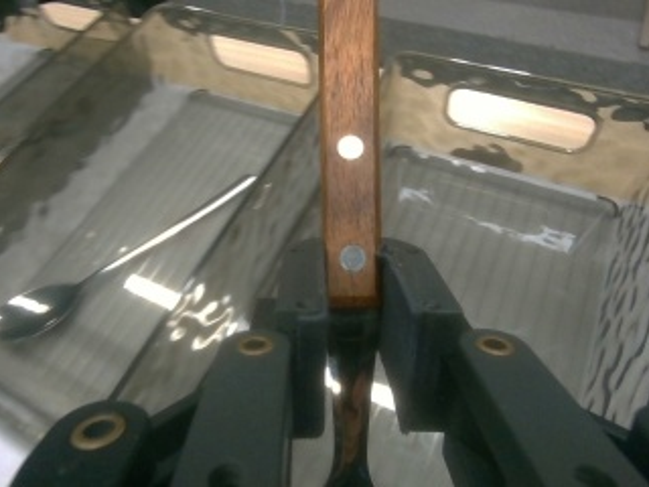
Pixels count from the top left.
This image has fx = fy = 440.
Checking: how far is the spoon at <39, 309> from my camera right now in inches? 10.2 in
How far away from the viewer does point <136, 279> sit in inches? 11.1 in
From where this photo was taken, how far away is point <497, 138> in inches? 11.2 in
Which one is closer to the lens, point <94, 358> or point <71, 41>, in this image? Point <94, 358>
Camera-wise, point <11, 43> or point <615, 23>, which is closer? Point <11, 43>
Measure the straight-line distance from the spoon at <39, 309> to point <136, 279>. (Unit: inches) 2.3 in
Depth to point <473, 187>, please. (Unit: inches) 11.8 in
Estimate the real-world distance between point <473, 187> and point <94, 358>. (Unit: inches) 10.3 in
